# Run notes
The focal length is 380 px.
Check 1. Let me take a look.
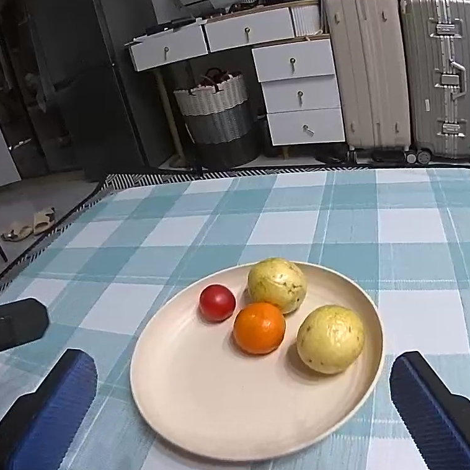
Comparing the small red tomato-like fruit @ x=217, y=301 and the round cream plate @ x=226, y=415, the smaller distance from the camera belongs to the round cream plate.
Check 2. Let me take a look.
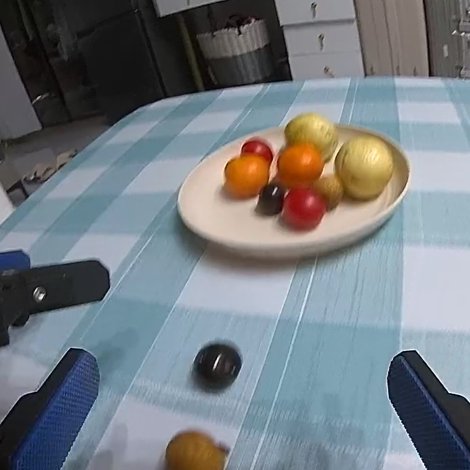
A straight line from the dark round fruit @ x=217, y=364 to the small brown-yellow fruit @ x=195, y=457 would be 2.3 inches long.
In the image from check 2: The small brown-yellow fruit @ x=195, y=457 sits 6.6 inches from the camera.
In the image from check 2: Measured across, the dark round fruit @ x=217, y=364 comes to 1.1 inches.
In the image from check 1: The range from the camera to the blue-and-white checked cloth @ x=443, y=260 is 14.9 inches.
